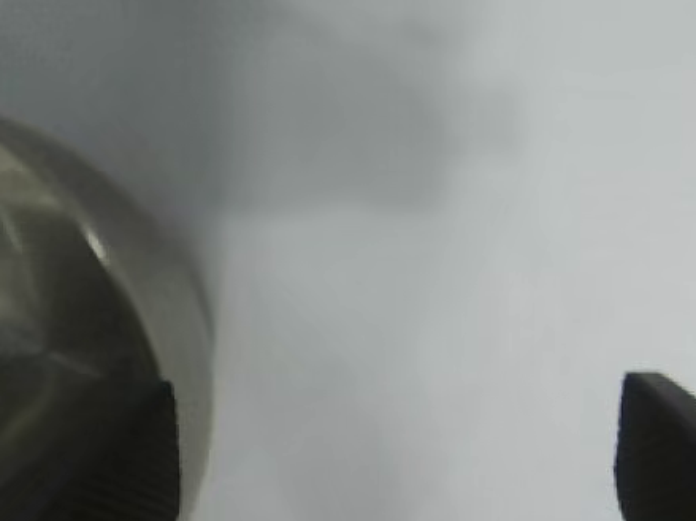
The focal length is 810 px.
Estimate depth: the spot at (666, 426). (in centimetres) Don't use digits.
ten centimetres
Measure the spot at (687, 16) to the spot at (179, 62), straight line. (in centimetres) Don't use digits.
eighteen centimetres
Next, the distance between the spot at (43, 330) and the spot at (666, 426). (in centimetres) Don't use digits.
twenty-seven centimetres
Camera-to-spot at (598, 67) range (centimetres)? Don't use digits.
twenty-seven centimetres
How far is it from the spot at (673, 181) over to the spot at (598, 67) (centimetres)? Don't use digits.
five centimetres
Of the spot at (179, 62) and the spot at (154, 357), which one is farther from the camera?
the spot at (179, 62)
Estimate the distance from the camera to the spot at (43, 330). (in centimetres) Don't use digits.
thirty-two centimetres
